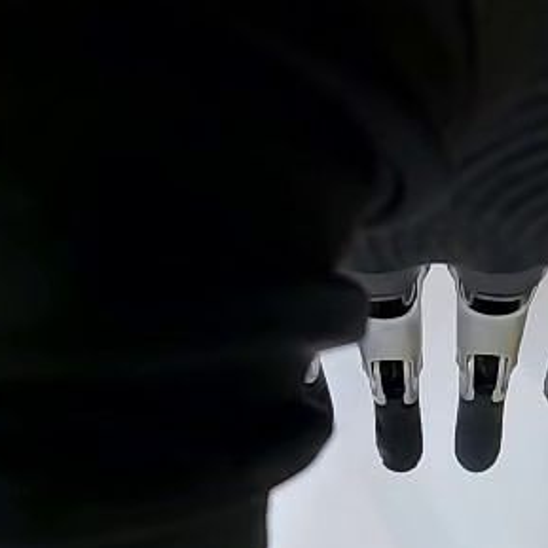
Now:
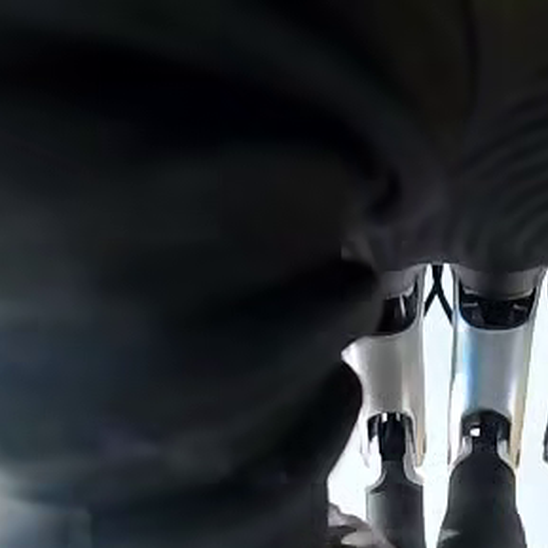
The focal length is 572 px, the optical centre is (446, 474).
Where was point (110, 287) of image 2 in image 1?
on the gripper
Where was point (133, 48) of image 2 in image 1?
on the gripper
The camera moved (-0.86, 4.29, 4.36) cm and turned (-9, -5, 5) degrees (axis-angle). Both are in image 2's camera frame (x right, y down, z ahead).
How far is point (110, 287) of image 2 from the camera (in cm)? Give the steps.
Match in image 1: it moves with the camera, so can't triangulate
Estimated depth: about 4.2 cm
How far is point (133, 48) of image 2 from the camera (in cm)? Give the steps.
Match in image 1: it moves with the camera, so can't triangulate
Estimated depth: about 3.5 cm
